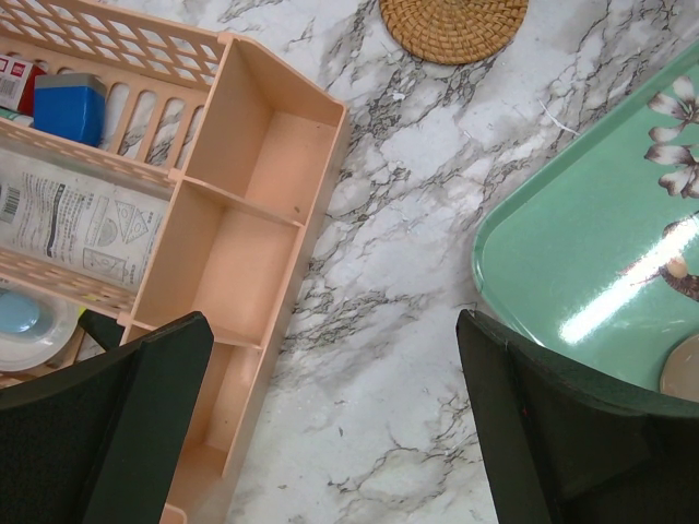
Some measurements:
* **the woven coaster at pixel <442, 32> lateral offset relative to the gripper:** Right 74 mm
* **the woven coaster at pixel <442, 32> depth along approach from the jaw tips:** 246 mm
